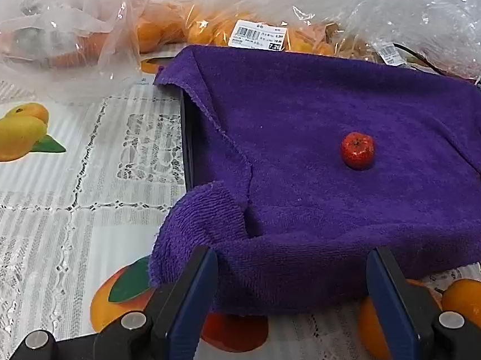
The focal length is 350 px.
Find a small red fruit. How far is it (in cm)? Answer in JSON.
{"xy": [358, 151], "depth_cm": 22.8}
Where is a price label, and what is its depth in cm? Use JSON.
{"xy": [257, 37], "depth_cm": 35.0}
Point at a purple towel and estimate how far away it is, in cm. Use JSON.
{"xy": [355, 202], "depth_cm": 21.3}
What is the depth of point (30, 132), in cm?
19.5
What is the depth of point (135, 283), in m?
0.142
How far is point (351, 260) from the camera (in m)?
0.143
